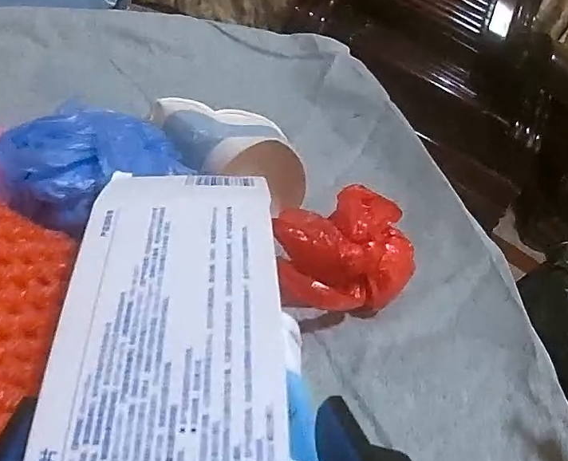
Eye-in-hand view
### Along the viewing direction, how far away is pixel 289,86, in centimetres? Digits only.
40.2

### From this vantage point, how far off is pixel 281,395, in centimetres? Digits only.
10.1

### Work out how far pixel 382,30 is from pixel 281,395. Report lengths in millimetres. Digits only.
1621

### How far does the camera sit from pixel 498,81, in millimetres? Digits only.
1463

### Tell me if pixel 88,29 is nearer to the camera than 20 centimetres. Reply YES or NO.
NO

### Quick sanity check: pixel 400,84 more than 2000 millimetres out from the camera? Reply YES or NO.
NO

